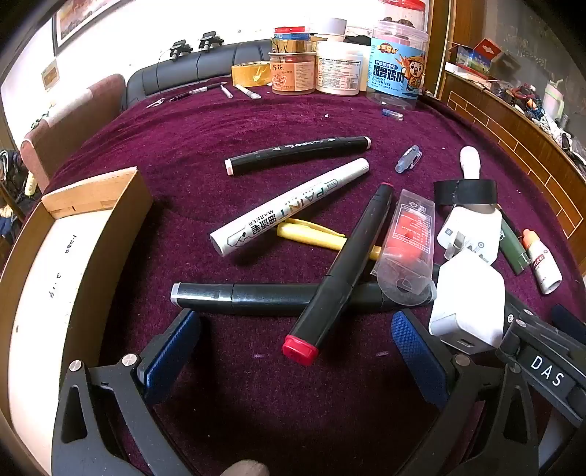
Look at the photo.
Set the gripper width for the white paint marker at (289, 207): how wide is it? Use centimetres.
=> 1.4cm.
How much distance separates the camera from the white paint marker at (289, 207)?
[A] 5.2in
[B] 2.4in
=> [A] 5.2in
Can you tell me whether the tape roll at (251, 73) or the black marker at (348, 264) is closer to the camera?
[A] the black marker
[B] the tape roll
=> [A] the black marker
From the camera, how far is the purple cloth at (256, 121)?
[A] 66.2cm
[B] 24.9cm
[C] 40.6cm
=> [B] 24.9cm
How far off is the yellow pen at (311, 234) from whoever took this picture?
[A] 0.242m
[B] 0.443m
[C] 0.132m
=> [C] 0.132m
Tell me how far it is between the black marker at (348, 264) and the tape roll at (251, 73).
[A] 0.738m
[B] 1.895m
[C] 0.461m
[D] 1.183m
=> [C] 0.461m
